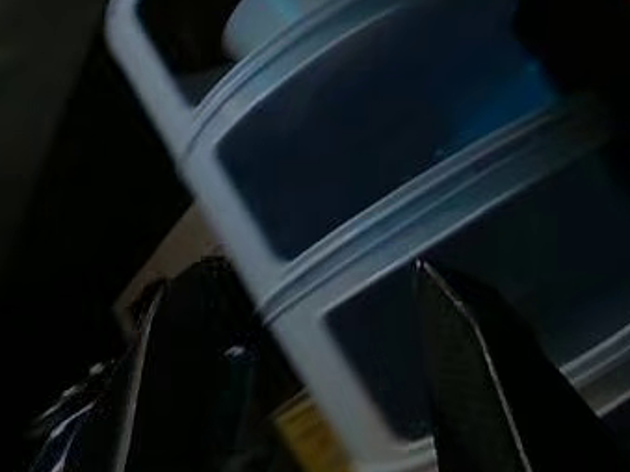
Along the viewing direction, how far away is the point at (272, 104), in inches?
16.2 in.
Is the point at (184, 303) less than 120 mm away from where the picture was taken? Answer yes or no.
Yes.
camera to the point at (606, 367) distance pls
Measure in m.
0.343 m.
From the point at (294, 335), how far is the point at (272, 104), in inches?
5.1 in.
